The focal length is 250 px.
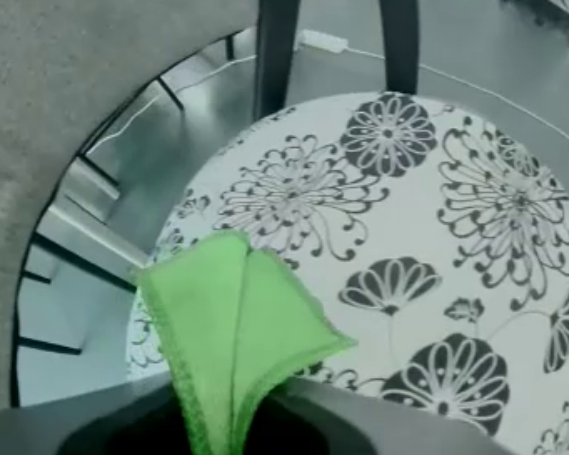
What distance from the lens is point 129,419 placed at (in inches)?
3.03

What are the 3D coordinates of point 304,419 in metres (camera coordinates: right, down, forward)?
(0.013, 0.084, 0.096)

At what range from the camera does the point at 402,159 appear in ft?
0.689

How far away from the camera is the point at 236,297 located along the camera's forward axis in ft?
0.322

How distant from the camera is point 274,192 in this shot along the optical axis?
208 mm

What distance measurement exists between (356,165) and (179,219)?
16.1 cm

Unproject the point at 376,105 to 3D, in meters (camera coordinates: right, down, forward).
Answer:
(0.088, -0.112, 0.227)

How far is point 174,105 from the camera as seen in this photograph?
0.981 metres

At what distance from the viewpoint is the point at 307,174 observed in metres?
0.213

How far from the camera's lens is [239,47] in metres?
1.120

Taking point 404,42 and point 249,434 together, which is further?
point 404,42

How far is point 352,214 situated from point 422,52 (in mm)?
1232

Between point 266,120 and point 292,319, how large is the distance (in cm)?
19.8

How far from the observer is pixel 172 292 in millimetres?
92

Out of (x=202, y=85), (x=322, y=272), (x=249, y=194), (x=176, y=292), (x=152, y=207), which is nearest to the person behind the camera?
(x=176, y=292)

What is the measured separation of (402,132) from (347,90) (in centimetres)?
80.6

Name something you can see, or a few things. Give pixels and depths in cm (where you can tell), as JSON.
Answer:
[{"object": "seat", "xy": [439, 242]}, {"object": "folded cloth", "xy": [229, 325], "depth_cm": 9.6}]

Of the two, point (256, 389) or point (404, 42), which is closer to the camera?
point (256, 389)
